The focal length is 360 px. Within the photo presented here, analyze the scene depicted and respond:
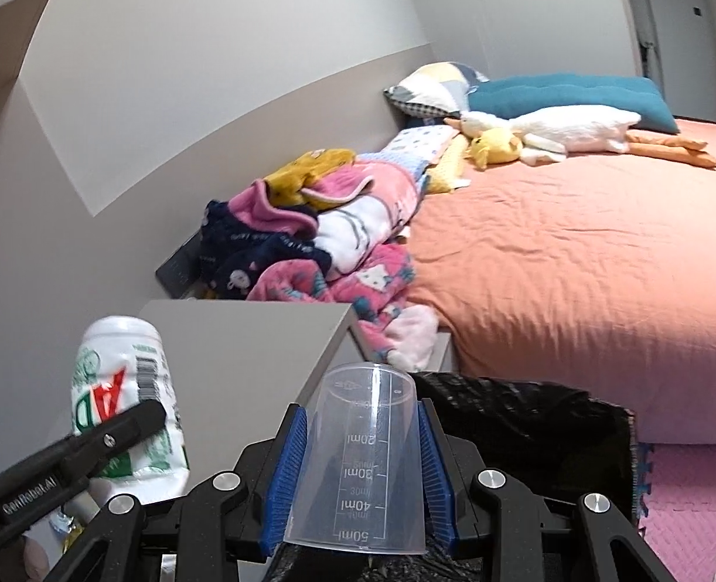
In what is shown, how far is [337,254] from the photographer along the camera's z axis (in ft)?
2.438

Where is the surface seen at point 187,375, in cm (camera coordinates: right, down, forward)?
(-22.3, 10.6, 42.1)

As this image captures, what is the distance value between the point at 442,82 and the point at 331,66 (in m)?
0.651

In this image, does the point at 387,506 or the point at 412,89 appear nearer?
the point at 387,506

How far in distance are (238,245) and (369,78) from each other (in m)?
1.204

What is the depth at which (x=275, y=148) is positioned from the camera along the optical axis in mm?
974

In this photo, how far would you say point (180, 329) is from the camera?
1.709 ft

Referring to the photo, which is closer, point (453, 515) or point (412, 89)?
point (453, 515)

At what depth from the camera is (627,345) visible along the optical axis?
22.48 inches

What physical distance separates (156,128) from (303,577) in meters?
0.854

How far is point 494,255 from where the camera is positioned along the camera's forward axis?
83.9cm

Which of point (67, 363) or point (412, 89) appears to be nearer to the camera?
point (67, 363)

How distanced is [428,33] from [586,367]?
2573 mm

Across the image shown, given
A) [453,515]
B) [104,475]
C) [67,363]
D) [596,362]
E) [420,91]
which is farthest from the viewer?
[420,91]

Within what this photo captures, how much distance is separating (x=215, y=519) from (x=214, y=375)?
37.6 centimetres

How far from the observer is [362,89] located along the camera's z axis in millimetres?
1386

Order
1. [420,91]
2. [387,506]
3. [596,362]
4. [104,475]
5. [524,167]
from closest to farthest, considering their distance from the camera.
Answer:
[387,506] < [104,475] < [596,362] < [524,167] < [420,91]

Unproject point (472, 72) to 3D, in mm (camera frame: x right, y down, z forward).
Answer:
(635, -1250, 1694)

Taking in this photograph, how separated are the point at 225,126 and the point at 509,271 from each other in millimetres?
787

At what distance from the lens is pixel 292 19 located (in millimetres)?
984

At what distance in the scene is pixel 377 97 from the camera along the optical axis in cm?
149.5

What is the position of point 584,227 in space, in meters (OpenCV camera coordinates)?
(0.594, -0.180, 0.804)

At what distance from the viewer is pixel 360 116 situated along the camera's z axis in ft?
4.498
